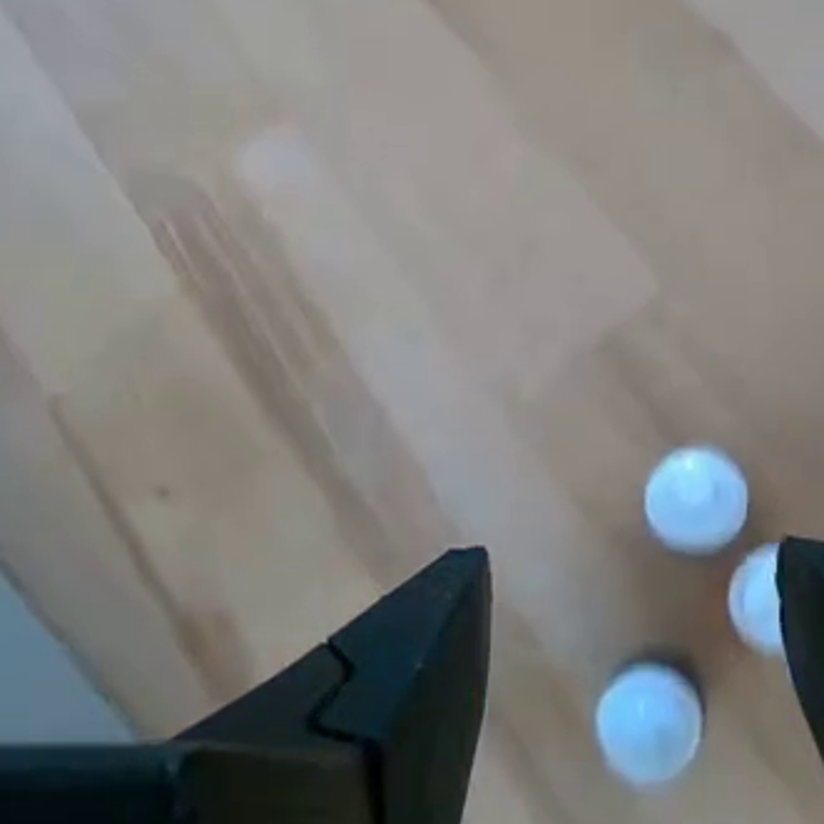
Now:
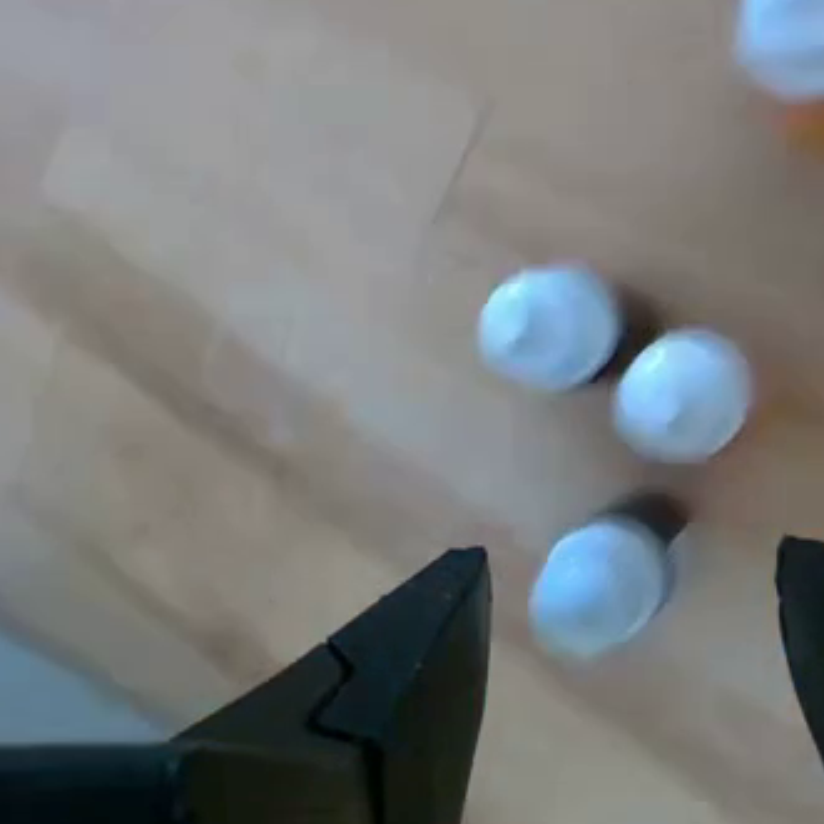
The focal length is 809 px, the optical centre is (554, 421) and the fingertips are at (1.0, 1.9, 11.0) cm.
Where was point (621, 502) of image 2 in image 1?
[659, 651]
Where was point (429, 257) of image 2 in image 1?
[569, 381]
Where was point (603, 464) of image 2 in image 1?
[651, 613]
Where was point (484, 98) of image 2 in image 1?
[671, 283]
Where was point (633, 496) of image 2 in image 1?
[669, 649]
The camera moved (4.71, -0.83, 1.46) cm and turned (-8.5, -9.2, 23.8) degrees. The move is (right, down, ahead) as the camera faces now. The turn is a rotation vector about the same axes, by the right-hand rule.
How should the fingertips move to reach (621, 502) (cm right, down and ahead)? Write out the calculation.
Same point in image 1: (659, 651)
Lens distortion: small
With the camera's turn undone = (659, 651) rotated by (8.5, 9.2, -23.8) degrees = (849, 446)
Parallax in x = 849 - 621 = 228 px
Pixels from centre = 849 - 554 = 295 px
Depth = (focal length * move right - pixels from centre * move ahead) / parallax = (809 * 4.71 - 295 * 1.46) / 228 = (3810.39 - 430.7) / 228 = 3379.69 / 228 = 14.8 cm
Right of the camera = (x - centre x) * depth / focal length = (621 - 554) * 14.8 / 809 = 1.2 cm
Down from the camera = (y - centre y) * depth / focal length = (502 - 421) * 14.8 / 809 = 1.5 cm
From the fingertips = (right, down, depth) - fingertips = (1.2, 1.5, 14.8) - (1.0, 1.9, 11.0) = (0.2, -0.4, 3.8) cm
Is that point where the fingertips would close? no
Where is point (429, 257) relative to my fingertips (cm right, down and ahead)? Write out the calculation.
Same point in image 1: (569, 381)
Lens distortion: small
With the camera's turn undone = (569, 381) rotated by (8.5, 9.2, -23.8) degrees = (655, 231)
Parallax in x = 655 - 429 = 226 px
Pixels from centre = 655 - 554 = 101 px
Depth = (focal length * move right - pixels from centre * move ahead) / parallax = (809 * 4.71 - 101 * 1.46) / 226 = (3810.39 - 147.46) / 226 = 3662.93 / 226 = 16.2 cm
Right of the camera = (x - centre x) * depth / focal length = (429 - 554) * 16.2 / 809 = -2.5 cm
Down from the camera = (y - centre y) * depth / focal length = (257 - 421) * 16.2 / 809 = -3.3 cm
From the fingertips = (right, down, depth) - fingertips = (-2.5, -3.3, 16.2) - (1.0, 1.9, 11.0) = (-3.5, -5.2, 5.2) cm
Is that point where the fingertips would close? no
